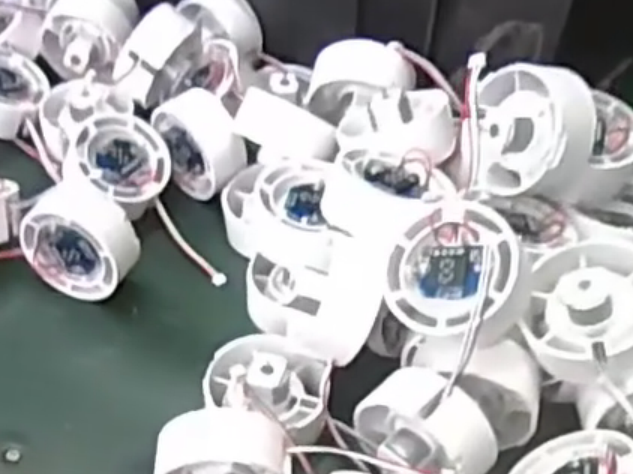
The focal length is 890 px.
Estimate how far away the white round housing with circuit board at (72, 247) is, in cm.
44.3
